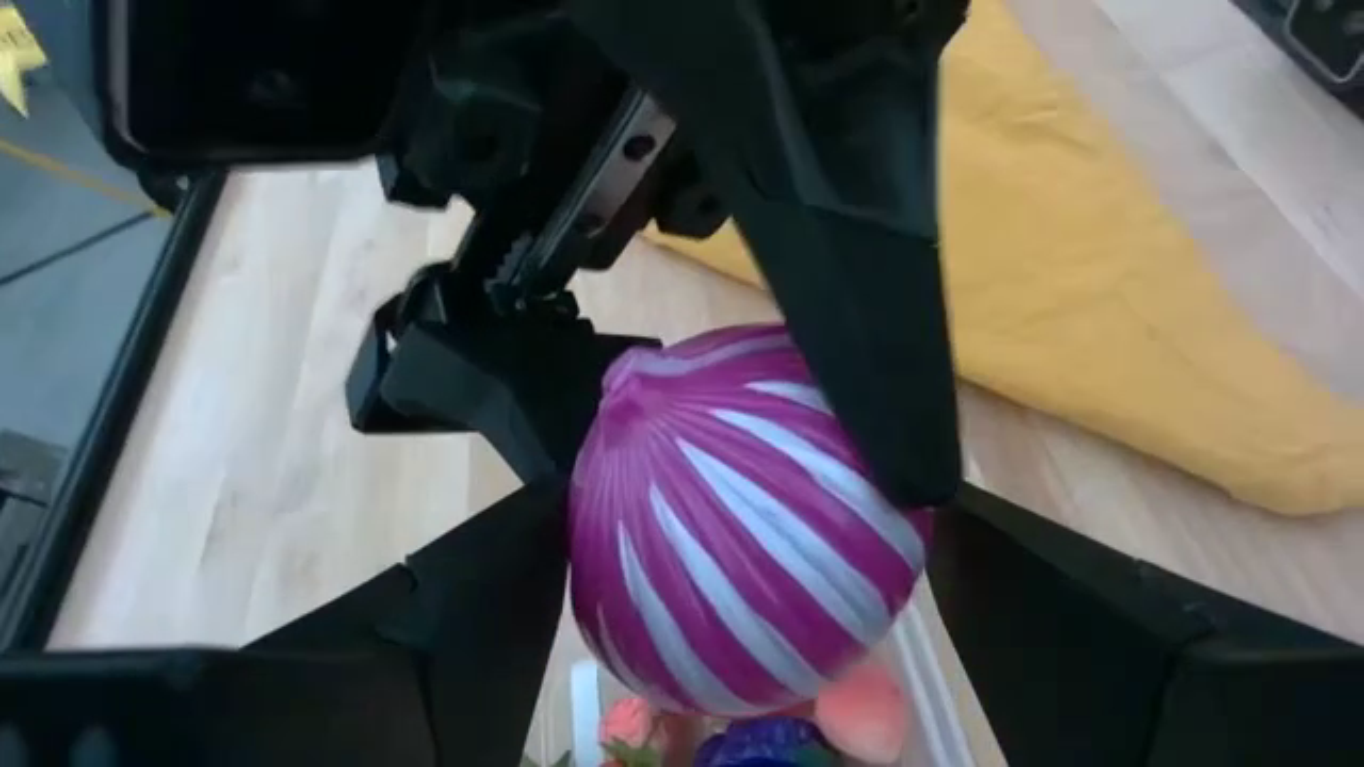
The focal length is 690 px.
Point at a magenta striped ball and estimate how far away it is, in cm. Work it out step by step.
Pixel: (751, 555)
Endpoints: (605, 386), (835, 674)
Apparent size = √((835 - 605)² + (674 - 386)²) = 369 px
Actual size ≈ 4.5 cm
Distance = focal length × actual size / apparent size = 690 × 4.5 / 369 = 8.4 cm
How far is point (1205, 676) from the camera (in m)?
0.055
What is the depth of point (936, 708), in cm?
22.7
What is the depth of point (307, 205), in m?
0.569
